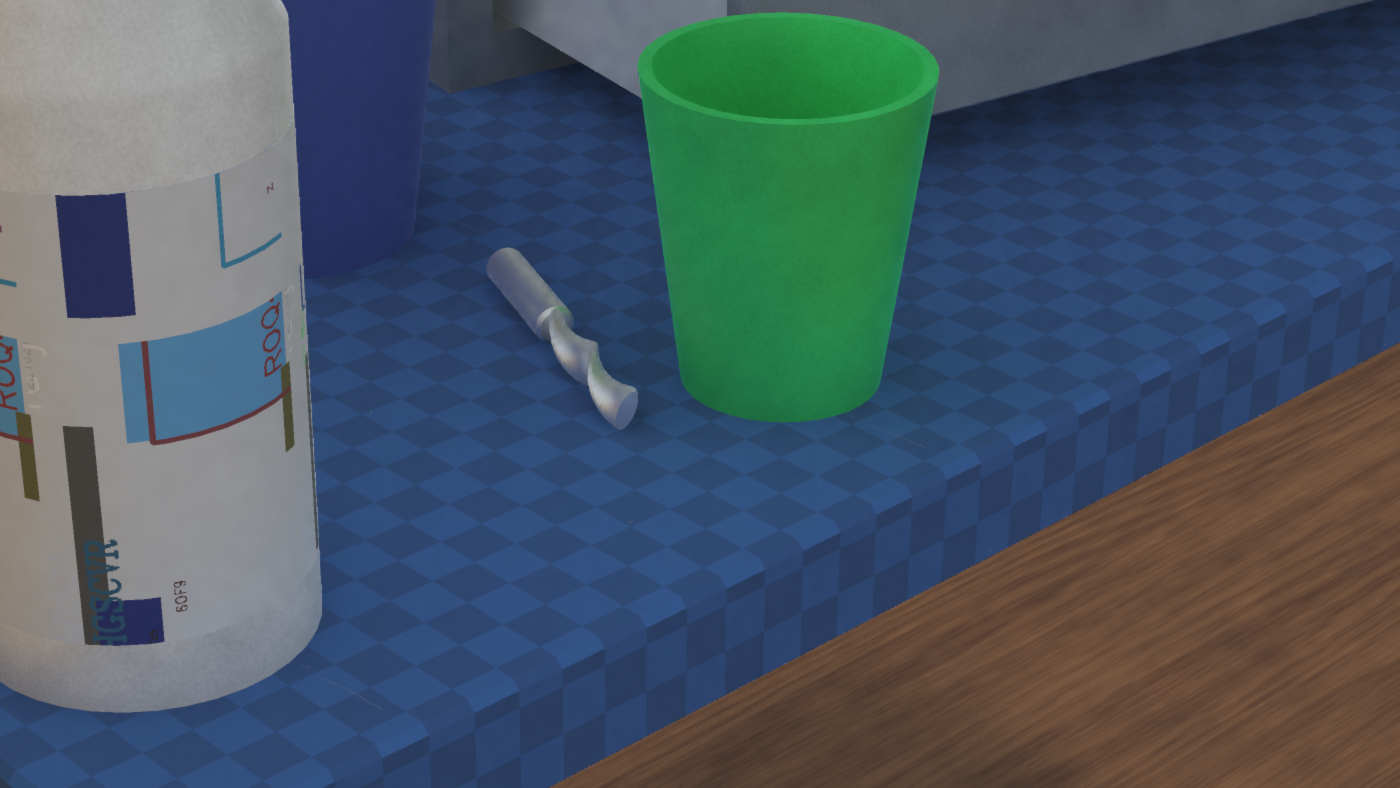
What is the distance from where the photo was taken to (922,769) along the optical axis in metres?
1.673

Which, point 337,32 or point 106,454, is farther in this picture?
point 337,32

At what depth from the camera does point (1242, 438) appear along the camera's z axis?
2018mm

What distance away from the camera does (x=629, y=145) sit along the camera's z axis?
2.644 ft

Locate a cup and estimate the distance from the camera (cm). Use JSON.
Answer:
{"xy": [784, 203], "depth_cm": 63.5}

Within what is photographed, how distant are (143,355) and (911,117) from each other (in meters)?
0.187

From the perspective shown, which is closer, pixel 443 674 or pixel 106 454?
pixel 106 454

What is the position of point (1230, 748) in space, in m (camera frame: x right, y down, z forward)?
(0.301, 0.201, 1.694)

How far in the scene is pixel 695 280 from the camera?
656 mm

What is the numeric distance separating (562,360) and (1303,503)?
1.328m

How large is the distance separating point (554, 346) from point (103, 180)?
0.189m

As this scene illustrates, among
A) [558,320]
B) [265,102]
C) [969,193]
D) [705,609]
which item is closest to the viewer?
[265,102]

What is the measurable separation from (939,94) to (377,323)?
0.169m

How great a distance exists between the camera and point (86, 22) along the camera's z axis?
0.506 metres

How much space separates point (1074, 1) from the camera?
79.7cm

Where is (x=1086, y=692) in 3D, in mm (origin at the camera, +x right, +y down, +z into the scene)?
(226, 174, 1743)

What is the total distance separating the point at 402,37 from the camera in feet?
2.332

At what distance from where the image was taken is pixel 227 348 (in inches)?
21.19
